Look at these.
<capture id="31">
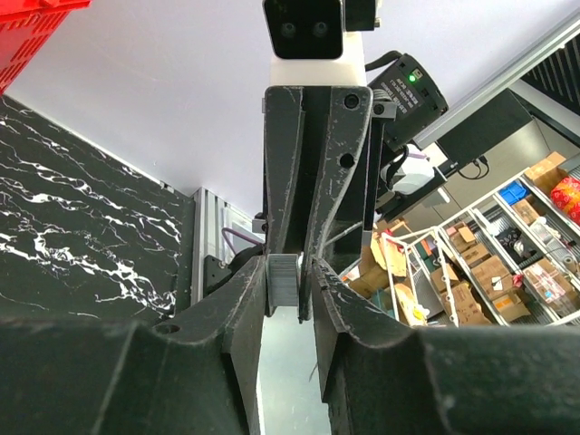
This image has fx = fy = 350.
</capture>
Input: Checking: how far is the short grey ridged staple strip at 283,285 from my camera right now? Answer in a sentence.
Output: It's roughly 0.152 m from the lens.
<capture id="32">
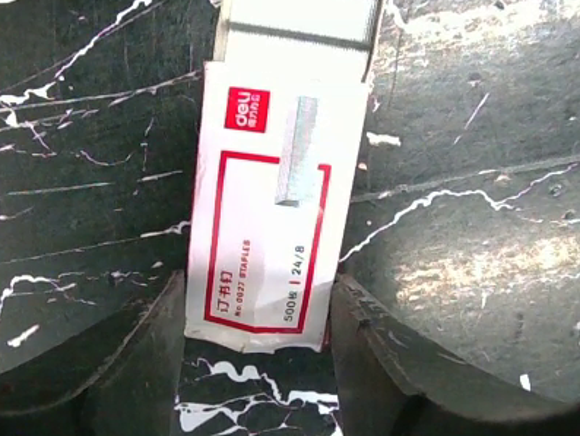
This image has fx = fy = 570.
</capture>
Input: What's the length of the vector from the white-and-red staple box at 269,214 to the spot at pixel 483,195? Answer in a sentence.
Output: The distance is about 0.056 m.
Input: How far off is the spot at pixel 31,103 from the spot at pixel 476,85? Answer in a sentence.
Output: My estimate is 0.115 m.
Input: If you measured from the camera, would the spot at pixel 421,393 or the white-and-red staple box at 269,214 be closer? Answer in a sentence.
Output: The spot at pixel 421,393 is nearer.
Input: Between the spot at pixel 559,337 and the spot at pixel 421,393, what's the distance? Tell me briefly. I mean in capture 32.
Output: Straight line: 0.096 m.
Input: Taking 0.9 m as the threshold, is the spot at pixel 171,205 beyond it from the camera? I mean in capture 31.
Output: no
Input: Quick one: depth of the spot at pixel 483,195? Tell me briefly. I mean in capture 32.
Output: Looks like 0.149 m.
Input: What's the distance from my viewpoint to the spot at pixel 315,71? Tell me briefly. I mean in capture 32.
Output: Maybe 0.138 m.
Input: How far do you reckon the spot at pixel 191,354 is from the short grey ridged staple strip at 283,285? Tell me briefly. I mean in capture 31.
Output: Best guess: 0.109 m.
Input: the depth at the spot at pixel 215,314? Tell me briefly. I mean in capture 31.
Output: Around 0.086 m.
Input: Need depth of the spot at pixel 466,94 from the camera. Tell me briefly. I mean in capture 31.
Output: Roughly 0.778 m.
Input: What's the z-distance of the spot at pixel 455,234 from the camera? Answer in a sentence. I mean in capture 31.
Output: It's about 3.984 m away.
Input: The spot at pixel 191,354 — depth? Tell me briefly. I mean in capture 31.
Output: Somewhere near 0.044 m.
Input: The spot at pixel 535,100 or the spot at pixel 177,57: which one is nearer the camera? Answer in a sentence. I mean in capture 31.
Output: That's the spot at pixel 177,57.
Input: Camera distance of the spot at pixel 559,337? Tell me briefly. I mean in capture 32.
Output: Somewhere near 0.155 m.
